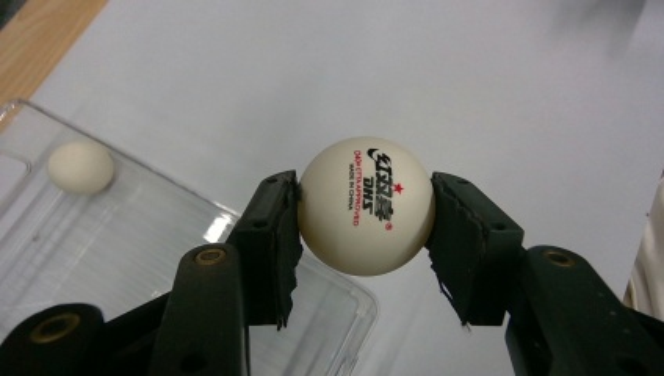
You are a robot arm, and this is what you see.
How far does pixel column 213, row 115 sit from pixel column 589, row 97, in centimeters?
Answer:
31.9 centimeters.
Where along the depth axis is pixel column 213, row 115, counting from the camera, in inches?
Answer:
11.2 inches.
